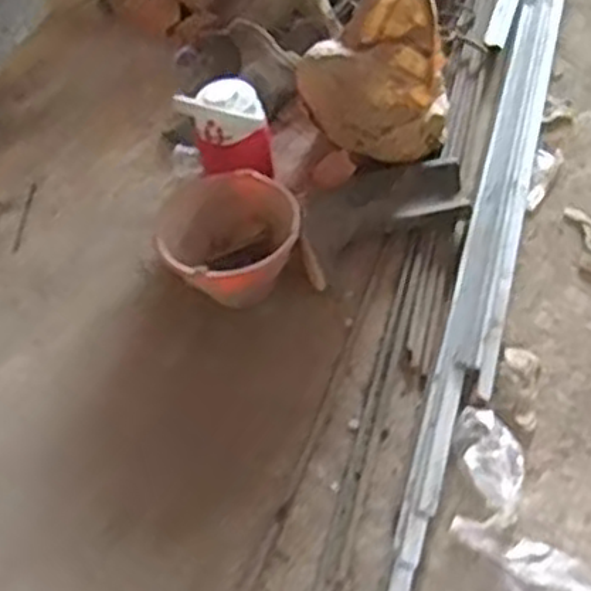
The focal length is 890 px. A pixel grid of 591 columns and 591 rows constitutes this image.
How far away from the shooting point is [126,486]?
1.592 m

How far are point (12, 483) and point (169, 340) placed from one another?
0.360 metres

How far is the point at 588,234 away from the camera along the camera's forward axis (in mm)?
1783

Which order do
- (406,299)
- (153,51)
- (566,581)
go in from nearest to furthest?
(566,581), (406,299), (153,51)

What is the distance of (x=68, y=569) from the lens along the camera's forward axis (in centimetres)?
151.8

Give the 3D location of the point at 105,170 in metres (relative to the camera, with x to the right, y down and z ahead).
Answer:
(-0.431, -0.287, 2.070)

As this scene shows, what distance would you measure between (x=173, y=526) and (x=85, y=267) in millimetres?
609

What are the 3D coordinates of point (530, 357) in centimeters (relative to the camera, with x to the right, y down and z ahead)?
(43.5, 11.5, 163.3)

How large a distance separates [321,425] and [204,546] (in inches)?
10.89

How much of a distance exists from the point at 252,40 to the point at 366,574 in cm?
131.7

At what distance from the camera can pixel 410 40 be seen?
176.9cm

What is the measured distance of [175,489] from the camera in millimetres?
1581

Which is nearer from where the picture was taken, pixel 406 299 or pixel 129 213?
pixel 406 299

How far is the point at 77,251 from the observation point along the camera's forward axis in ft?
6.295

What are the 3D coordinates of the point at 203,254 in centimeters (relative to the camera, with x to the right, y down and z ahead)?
(-17.7, -8.2, 176.2)

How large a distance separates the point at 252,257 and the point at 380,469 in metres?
0.480

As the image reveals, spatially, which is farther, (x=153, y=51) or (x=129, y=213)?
(x=153, y=51)

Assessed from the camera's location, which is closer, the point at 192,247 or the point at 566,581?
the point at 566,581

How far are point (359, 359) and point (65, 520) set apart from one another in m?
0.566

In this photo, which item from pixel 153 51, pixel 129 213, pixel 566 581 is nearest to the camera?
pixel 566 581

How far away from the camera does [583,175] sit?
1.916 meters

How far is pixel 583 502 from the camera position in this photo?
146.2 centimetres

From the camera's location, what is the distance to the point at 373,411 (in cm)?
160.6
